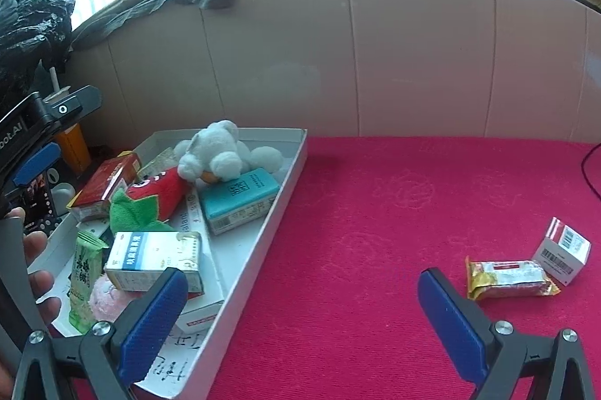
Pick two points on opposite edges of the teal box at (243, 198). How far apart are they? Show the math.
True size ≈ 7.4 cm
Edge pixels: (204, 214), (279, 185)
Apparent size = sqrt((279 - 204)^2 + (214 - 185)^2) = 80 px
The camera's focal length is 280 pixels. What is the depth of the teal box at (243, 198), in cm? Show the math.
Depth = focal length * true size / apparent size = 280 * 7.4 / 80 = 25.9 cm
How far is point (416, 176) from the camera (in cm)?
29.2
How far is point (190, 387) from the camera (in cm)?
11.7
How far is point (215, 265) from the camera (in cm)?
19.9
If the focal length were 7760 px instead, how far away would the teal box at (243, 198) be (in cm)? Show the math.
Depth = focal length * true size / apparent size = 7760 * 7.4 / 80 = 717.8 cm
